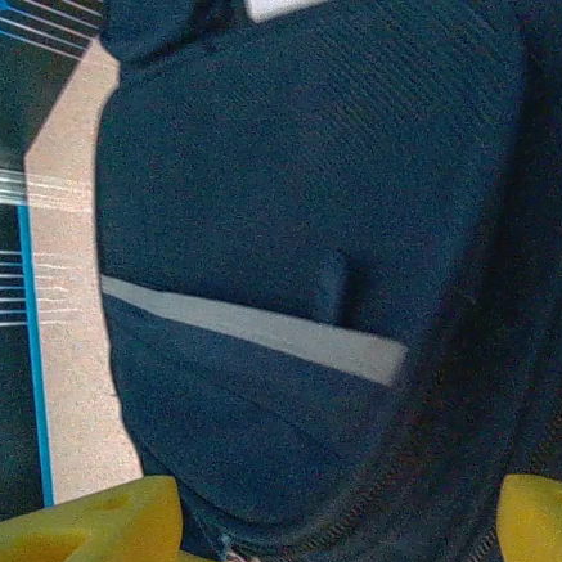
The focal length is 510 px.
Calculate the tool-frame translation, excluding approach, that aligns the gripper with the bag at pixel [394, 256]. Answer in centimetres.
Move 1.6cm to the right and 2.5cm up.
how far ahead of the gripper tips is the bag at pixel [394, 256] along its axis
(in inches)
2.5in ahead.
